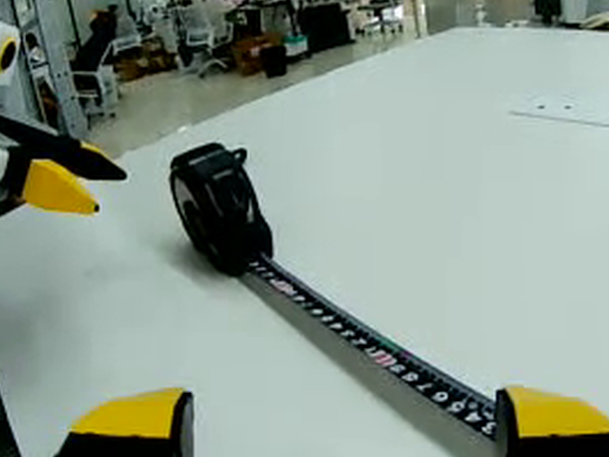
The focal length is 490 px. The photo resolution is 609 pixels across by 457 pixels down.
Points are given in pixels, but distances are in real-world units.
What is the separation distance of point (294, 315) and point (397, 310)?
64mm

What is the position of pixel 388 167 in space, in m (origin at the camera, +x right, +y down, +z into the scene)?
(0.082, -0.059, 0.469)

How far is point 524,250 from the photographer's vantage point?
12.00 inches

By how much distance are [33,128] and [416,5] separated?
493.2 centimetres

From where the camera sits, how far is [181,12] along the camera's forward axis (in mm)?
4804

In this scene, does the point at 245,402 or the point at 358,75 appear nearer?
the point at 245,402

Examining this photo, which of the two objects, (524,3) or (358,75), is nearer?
(358,75)

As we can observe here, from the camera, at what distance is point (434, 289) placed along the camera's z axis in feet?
0.969

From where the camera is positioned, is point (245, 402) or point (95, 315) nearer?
point (245, 402)

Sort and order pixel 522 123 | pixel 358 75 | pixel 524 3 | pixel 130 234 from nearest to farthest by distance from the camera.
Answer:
pixel 130 234, pixel 522 123, pixel 358 75, pixel 524 3

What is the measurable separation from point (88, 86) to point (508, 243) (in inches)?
178.50

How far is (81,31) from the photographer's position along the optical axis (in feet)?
15.924

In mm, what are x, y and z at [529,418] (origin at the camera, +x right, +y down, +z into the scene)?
(43, 39, 84)

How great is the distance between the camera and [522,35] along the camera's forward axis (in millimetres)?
924

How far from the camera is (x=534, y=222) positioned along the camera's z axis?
329mm

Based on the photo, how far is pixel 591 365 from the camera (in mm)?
209

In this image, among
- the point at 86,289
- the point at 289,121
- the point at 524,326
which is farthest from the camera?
the point at 289,121

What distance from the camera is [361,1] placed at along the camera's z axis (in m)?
4.700

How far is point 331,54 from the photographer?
4372mm

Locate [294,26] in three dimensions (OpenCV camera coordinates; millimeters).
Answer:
(-124, -1964, 4505)

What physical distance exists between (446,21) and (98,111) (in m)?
3.363

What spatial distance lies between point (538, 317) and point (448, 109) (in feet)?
1.296

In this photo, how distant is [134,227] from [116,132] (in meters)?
3.522
